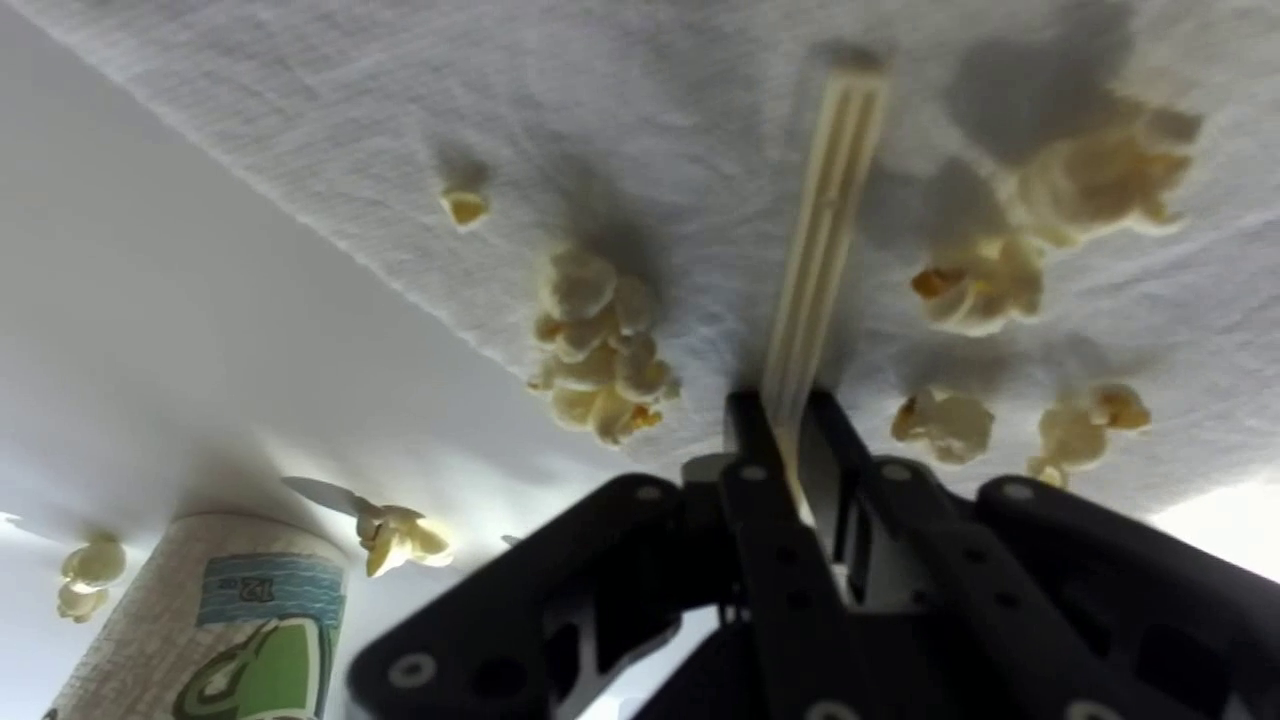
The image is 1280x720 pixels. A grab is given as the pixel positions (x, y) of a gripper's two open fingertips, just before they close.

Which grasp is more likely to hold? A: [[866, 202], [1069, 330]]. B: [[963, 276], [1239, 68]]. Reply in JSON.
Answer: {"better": "A", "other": "finger_hits_object"}

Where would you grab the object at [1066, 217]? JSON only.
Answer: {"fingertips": [[958, 174], [1110, 269]]}

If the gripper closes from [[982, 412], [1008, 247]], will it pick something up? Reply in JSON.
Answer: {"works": false, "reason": "blocked"}

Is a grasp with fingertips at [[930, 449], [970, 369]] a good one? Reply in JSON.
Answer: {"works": true}

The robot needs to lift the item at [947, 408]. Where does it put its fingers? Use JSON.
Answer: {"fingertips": [[922, 469], [960, 337]]}

